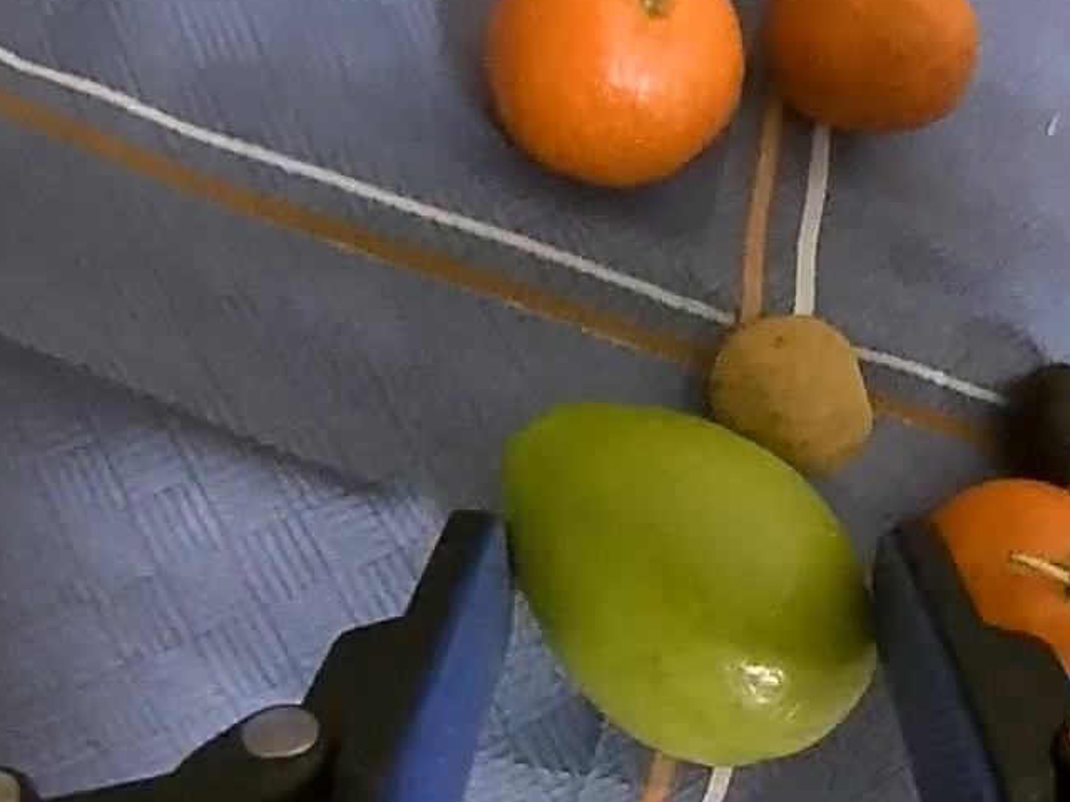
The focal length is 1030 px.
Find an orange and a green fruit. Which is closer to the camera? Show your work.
Orange: pixel (611, 47), depth ≈ 14.3 cm
Green fruit: pixel (694, 590), depth ≈ 10.9 cm
Comparison: 10.9 < 14.3
Answer: green fruit
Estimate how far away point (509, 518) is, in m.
0.12
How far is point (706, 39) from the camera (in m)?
0.15
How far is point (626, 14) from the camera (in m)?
0.14
